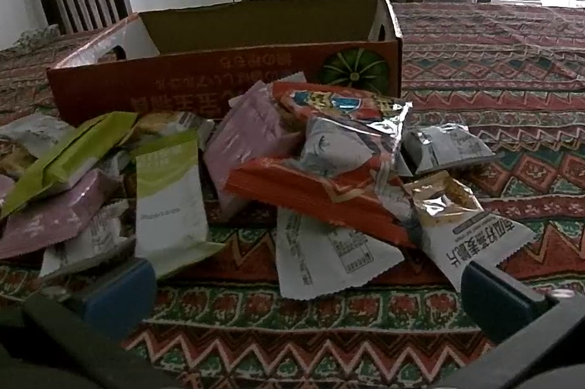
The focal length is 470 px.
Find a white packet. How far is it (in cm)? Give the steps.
Pixel: (321, 259)
Opposite edges: (322, 295), (342, 227)
Apparent size = √((342 − 322)² + (295 − 227)²) = 71 px
Actual size ≈ 3.7 cm
Depth = focal length × actual size / apparent size = 470 × 3.7 / 71 = 24.5 cm
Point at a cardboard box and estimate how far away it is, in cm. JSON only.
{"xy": [184, 58], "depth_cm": 37.7}
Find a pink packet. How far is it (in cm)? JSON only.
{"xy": [55, 219], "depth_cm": 25.1}
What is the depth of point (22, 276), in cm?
25.0
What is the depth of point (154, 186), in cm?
29.5
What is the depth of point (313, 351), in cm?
19.8
